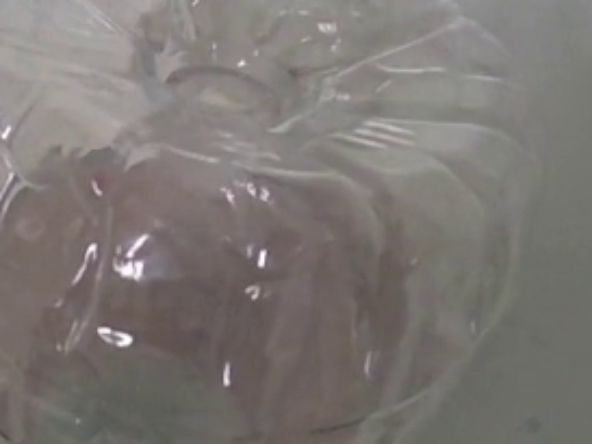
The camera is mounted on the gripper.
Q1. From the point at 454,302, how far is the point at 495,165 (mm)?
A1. 22 mm

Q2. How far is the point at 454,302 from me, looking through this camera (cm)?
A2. 13.3 cm

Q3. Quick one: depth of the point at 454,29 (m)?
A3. 0.119 m

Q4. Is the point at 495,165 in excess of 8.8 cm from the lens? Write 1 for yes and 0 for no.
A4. 1

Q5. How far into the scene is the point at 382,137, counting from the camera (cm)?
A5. 12.1 cm

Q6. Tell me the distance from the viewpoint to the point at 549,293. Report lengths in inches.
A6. 5.3 in

